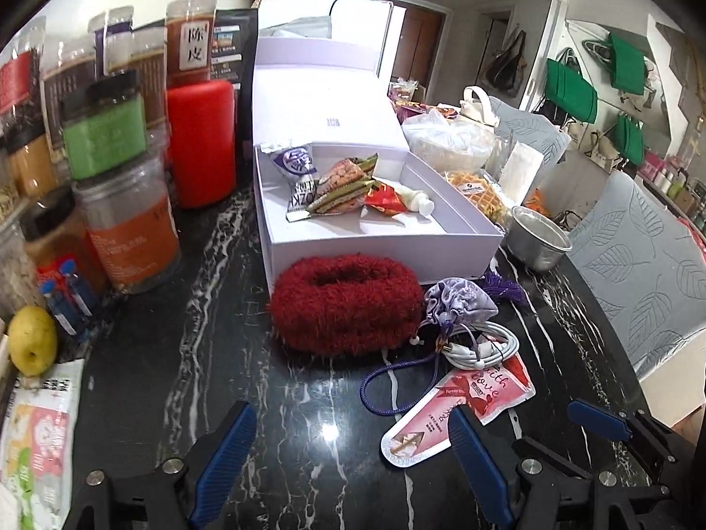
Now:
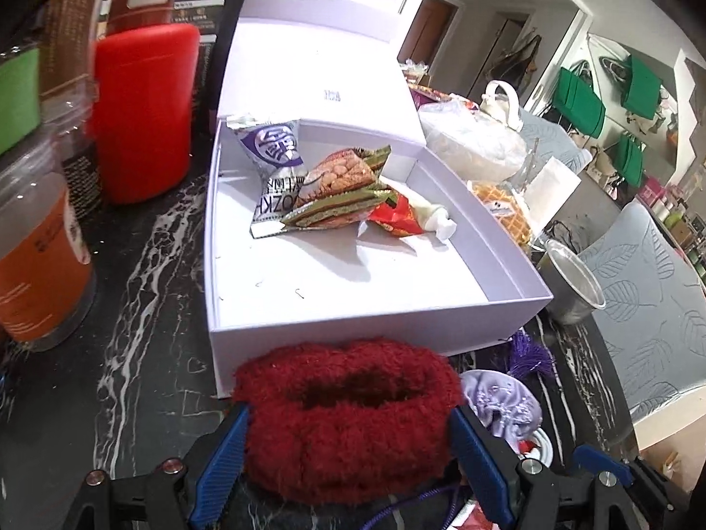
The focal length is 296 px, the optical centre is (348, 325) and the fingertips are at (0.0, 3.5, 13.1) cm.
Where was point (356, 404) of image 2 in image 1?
[349, 281]
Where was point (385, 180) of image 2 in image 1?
[378, 179]
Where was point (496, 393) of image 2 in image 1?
[448, 283]
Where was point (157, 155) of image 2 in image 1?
[215, 172]
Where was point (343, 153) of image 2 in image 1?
[342, 162]
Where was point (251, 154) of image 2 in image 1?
[281, 169]
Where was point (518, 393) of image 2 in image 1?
[466, 283]
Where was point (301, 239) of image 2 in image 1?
[321, 221]
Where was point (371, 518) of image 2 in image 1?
[372, 374]
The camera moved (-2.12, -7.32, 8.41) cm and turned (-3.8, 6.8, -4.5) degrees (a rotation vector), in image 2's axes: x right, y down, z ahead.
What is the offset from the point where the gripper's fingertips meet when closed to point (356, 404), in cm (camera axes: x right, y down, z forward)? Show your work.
In image 1: (349, 281)
Lens distortion: small
With the camera's turn undone = (349, 281) rotated by (3.8, -6.8, 4.5) degrees = (318, 259)
Parallax in y = 259 − 404 = -145 px
Pixels from centre = 259 − 325 = -66 px
Depth = (focal length × move down − pixels from centre × move ahead) ÷ parallax = (296 × (-7.32) − (-66) × 8.41) ÷ (-145) = (-2166.72 − (-555.06)) ÷ (-145) = -1611.66 ÷ (-145) = 11.1 cm
Right of the camera = (x − centre x) × depth ÷ focal length = (356 − 348) × 11.1 ÷ 296 = 0.3 cm
Down from the camera = (y − centre y) × depth ÷ focal length = (404 − 325) × 11.1 ÷ 296 = 3.0 cm
Offset = (right, down, depth) − fingertips = (0.3, 3.0, 11.1) − (0.0, 3.5, 13.1) = (0.3, -0.5, -2.0) cm
Between the fingers? yes
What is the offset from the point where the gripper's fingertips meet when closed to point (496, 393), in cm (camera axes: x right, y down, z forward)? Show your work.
In image 1: (448, 283)
Lens distortion: too large to triangulate
Depth by eye ≈ 12.9 cm
Right of the camera ≈ 7.2 cm
Down from the camera ≈ 3.3 cm
Offset = (right, down, depth) − fingertips = (7.2, 3.3, 12.9) − (0.0, 3.5, 13.1) = (7.2, -0.2, -0.2) cm
Between the fingers? no
